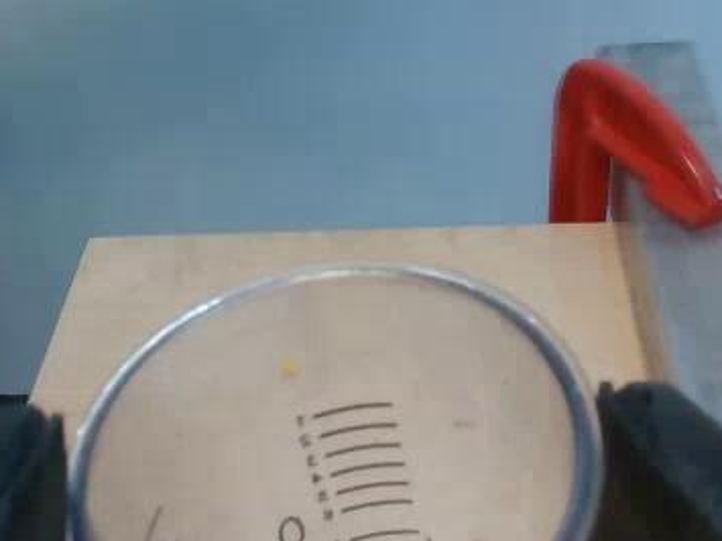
camera-to-pixel <627, 208> distance	578 mm
point-to-point distance pixel <607, 151>–pixel <143, 523>	485 mm
pixel <627, 208> distance from pixel <330, 139>	627 mm
distance from pixel <118, 216> to pixel <100, 259>	624 mm
